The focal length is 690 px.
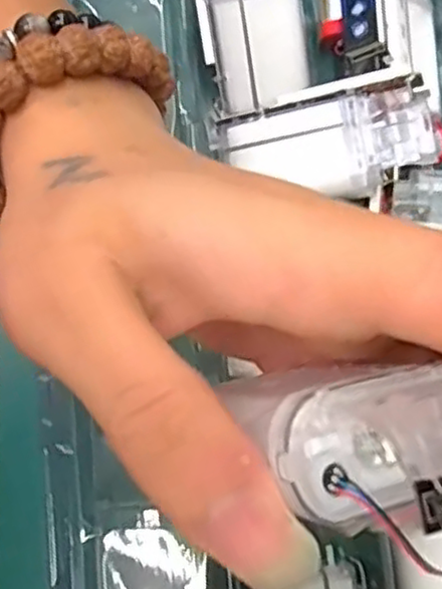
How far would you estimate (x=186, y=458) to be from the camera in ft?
0.381

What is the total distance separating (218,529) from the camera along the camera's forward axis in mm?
119

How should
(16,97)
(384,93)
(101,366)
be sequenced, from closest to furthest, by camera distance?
(101,366) < (16,97) < (384,93)

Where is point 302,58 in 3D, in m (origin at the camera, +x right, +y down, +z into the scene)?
(0.035, -0.102, 0.293)

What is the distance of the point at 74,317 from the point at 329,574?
0.634 ft

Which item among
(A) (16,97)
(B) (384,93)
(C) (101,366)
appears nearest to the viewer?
(C) (101,366)

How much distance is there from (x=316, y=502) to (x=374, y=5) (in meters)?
0.218

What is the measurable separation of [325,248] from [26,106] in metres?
0.087

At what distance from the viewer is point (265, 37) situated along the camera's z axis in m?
0.281

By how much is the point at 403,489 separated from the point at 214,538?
0.033m

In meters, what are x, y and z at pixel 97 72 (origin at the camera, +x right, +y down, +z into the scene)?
(-0.032, -0.059, 0.174)

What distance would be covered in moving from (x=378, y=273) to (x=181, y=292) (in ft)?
0.119

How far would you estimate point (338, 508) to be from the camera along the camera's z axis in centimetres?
12.0

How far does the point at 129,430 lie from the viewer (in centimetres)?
11.5

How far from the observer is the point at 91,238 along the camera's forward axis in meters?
0.130

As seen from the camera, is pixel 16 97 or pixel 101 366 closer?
pixel 101 366

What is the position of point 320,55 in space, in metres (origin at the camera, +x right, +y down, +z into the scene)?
(0.043, -0.105, 0.297)

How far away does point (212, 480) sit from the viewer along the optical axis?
0.117m

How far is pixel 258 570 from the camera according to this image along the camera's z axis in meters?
0.120

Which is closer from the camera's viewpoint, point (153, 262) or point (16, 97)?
point (153, 262)

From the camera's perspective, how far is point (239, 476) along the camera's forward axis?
11.7cm
